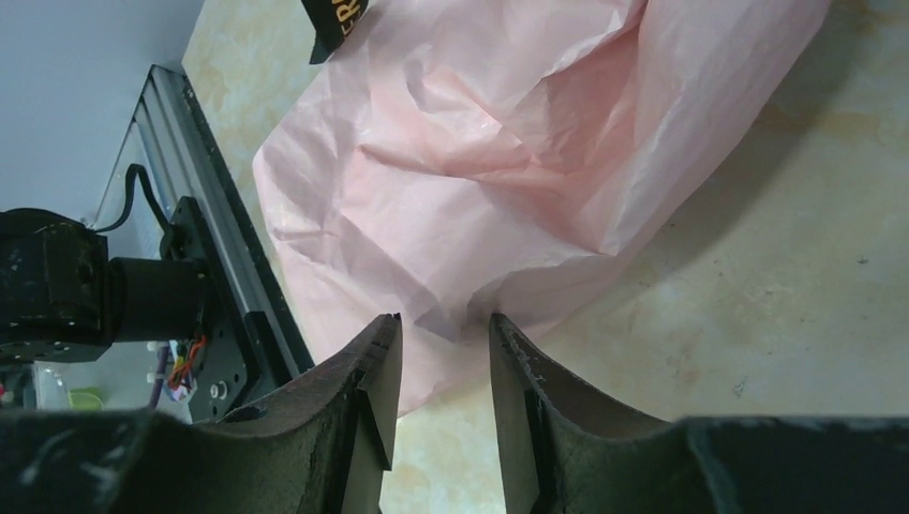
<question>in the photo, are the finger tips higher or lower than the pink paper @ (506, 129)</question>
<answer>lower</answer>
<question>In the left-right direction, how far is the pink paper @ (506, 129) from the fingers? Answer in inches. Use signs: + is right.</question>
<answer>0.8</answer>
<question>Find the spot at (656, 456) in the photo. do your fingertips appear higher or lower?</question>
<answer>higher</answer>
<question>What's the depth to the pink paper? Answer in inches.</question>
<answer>5.9</answer>
